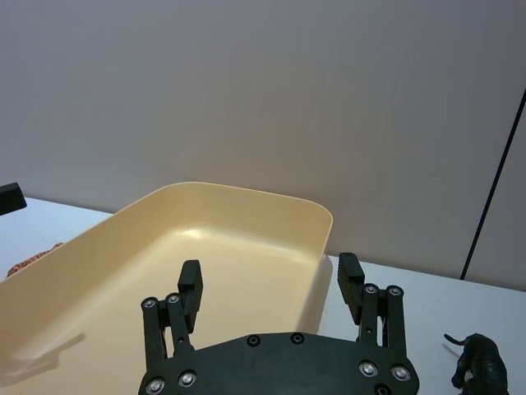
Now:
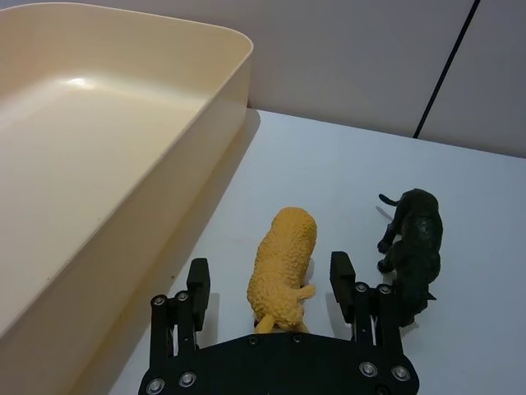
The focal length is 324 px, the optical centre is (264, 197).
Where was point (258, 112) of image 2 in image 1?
[329, 257]
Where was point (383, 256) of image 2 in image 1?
[459, 390]
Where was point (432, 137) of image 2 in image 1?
[475, 278]
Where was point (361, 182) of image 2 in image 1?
[425, 321]
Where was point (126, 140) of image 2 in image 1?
[233, 282]
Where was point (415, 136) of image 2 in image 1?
[462, 277]
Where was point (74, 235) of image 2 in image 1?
hidden
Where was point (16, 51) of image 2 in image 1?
[157, 215]
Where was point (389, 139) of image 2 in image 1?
[440, 281]
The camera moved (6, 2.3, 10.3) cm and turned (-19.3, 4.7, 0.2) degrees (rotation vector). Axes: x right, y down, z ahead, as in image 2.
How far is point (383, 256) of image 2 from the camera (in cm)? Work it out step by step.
In image 1: (459, 390)
Lens distortion: small
Corrected for the turn = (459, 390) rotated by (19.3, -4.7, -0.2) degrees = (404, 258)
Parallax in x = 404 - 383 = 21 px
Pixels from centre = 404 - 264 = 140 px
Depth = (focal length * move right - pixels from centre * move ahead) / parallax = (324 * 6 - 140 * 10.3) / 21 = (1944 - 1442) / 21 = 502 / 21 = 23.9 cm
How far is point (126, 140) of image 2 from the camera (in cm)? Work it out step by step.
In image 1: (233, 282)
Lens distortion: small
Corrected for the turn = (233, 282) rotated by (19.3, -4.7, -0.2) degrees = (207, 171)
Parallax in x = 207 - 126 = 81 px
Pixels from centre = 207 - 264 = -57 px
Depth = (focal length * move right - pixels from centre * move ahead) / parallax = (324 * 6 - (-57) * 10.3) / 81 = (1944 - (-587.1)) / 81 = 2531.1 / 81 = 31.2 cm
